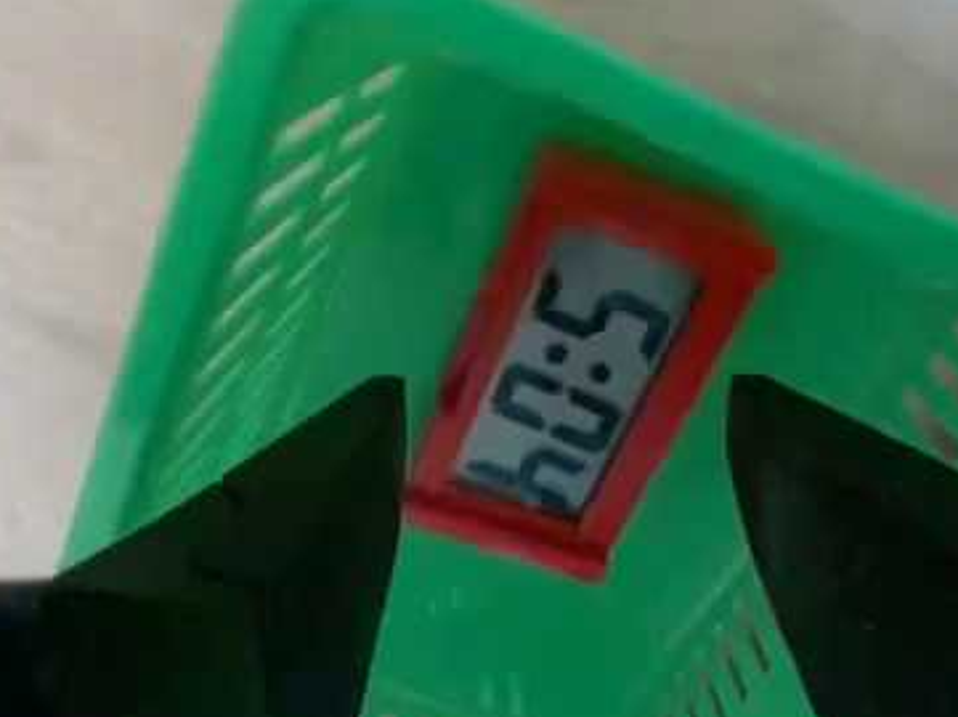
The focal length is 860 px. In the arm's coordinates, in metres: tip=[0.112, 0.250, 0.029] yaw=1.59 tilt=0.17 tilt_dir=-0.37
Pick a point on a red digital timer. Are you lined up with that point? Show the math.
Red digital timer: pixel (632, 266)
Where the gripper would land: (564, 331)
Error right in the picture ≈ 0.008 m
Error up in the picture ≈ 0.011 m
Picture right, in the arm's axes = (cos(yaw), sin(yaw)) = (cos(1.59), sin(1.59)) = (-0.019, 1.000)
Picture up, in the arm's axes = (-sin(yaw), cos(yaw)) = (-1.000, -0.019)
Move = error right × picture right + error up × picture up = 0.008 × (-0.019, 1.000) + 0.011 × (-1.000, -0.019) = (-0.011, 0.008) m
Goal = tip + move = (0.112, 0.250) + (-0.011, 0.008) = (0.101, 0.258) m
Distance to move = √((-0.011)² + 0.008²) = 0.014 m
Lined up (within 0.02 m)? 0.014 < 0.02, so yes
